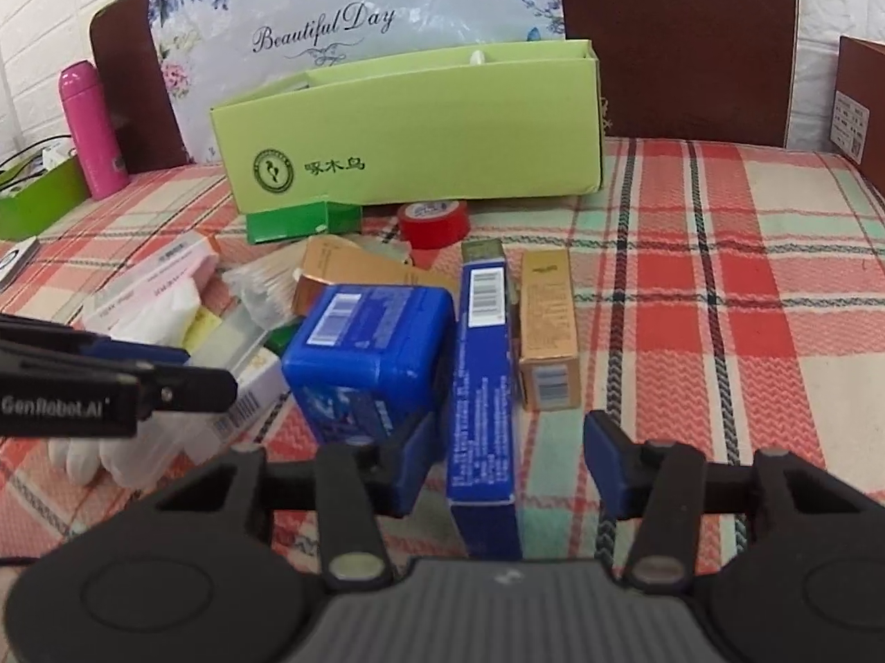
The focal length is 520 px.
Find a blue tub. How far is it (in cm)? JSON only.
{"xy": [368, 351], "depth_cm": 17.6}
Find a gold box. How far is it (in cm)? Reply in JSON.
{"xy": [548, 324], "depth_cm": 21.8}
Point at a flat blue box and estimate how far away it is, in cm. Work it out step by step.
Pixel: (482, 400)
Edge pixels: (450, 403), (514, 400)
Span in pixels = √((514 - 450)² + (403 - 400)²) = 64 px
True span ≈ 1.9 cm
Distance = focal length · true span / span in pixels = 520 · 1.9 / 64 = 15.4 cm
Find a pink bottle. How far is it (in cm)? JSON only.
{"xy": [91, 130], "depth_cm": 49.8}
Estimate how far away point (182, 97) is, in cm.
51.1
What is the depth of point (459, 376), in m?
0.16
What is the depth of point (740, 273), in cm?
27.6
